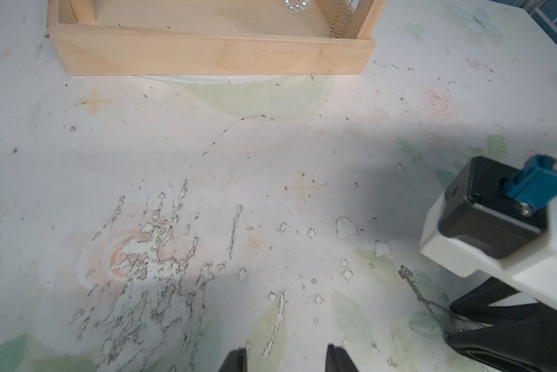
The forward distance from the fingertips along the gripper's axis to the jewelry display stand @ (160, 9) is 27 cm.
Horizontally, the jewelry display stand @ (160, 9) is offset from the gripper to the left.
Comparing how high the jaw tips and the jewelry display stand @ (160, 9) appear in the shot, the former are lower.
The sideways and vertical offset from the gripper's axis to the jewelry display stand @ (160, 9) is 13 cm left and 13 cm up.
